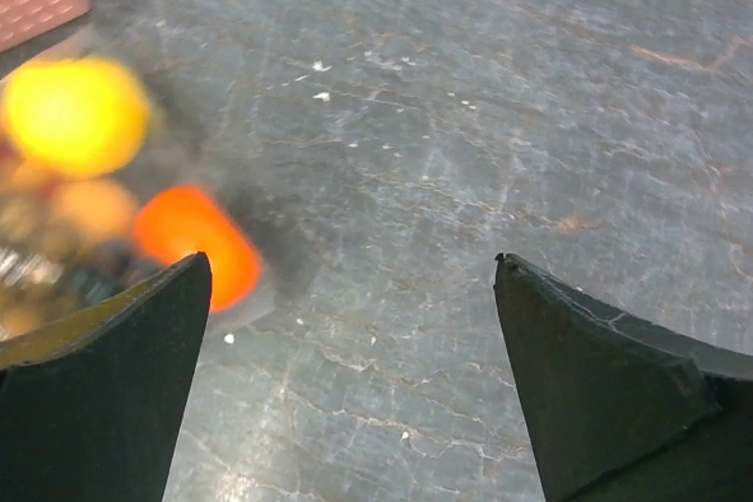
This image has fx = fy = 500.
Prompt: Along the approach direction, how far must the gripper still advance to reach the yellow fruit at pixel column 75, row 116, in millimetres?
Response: about 141 millimetres

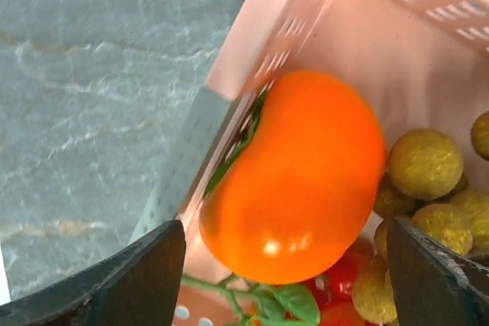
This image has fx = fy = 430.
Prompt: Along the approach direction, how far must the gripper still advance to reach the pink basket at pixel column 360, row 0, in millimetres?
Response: about 98 millimetres

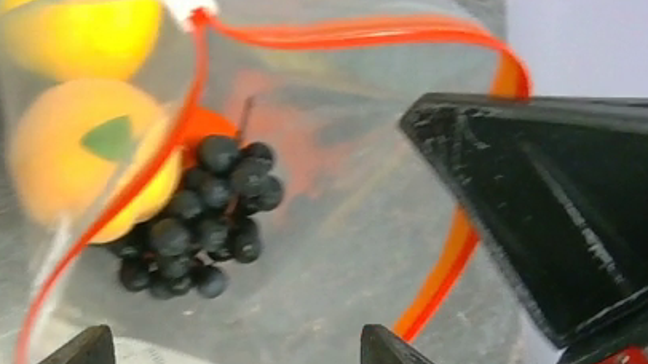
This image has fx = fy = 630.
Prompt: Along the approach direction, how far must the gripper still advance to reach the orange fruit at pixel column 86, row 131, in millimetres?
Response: about 126 millimetres

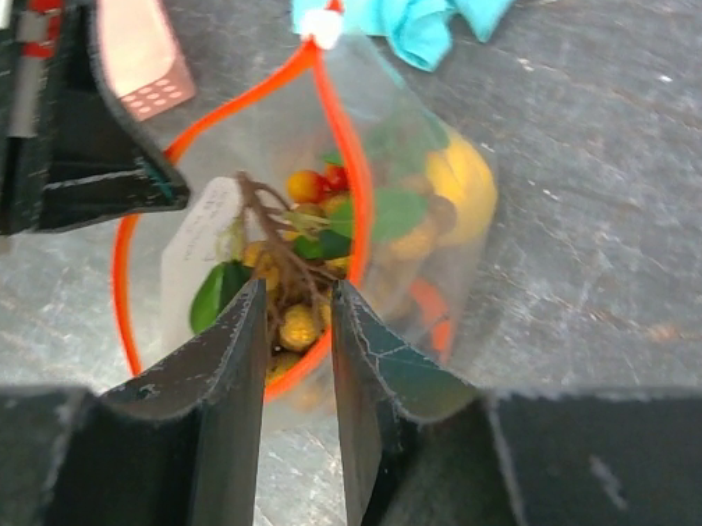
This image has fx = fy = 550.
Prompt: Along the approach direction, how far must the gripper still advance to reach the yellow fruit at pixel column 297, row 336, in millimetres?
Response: about 51 millimetres

